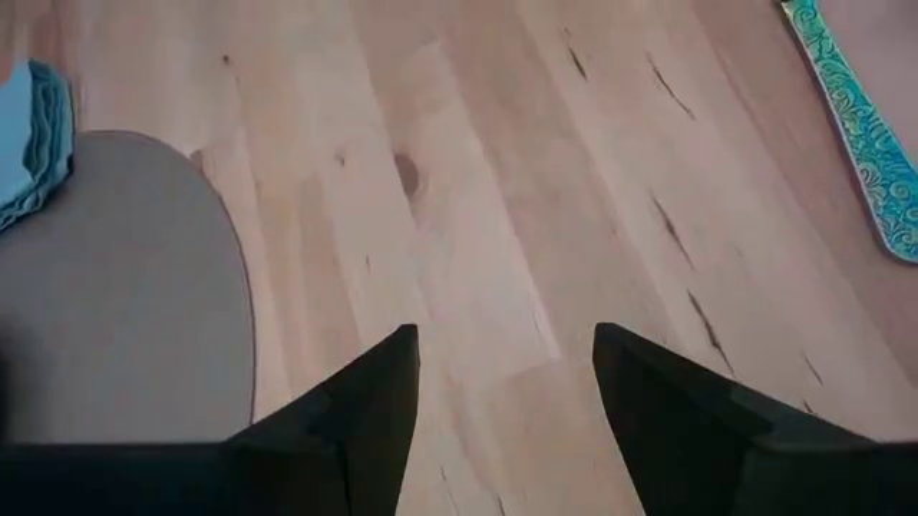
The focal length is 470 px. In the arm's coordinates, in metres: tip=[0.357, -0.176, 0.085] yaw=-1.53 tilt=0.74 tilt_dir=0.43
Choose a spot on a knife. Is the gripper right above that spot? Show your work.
Knife: pixel (854, 136)
Spot straight below the gripper: (560, 372)
Error right in the picture ≈ 0.116 m
Error up in the picture ≈ 0.082 m
Picture right, in the arm's axes = (cos(yaw), sin(yaw)) = (cos(-1.53), sin(-1.53)) = (0.041, -0.999)
Picture up, in the arm's axes = (-sin(yaw), cos(yaw)) = (0.999, 0.041)
Move = error right × picture right + error up × picture up = 0.116 × (0.041, -0.999) + 0.082 × (0.999, 0.041) = (0.087, -0.113) m
Goal = tip + move = (0.357, -0.176) + (0.087, -0.113) = (0.444, -0.289) m
Distance to move = √(0.087² + (-0.113)²) = 0.143 m
Lined up (within 0.02 m)? 0.143 ≥ 0.02, so no
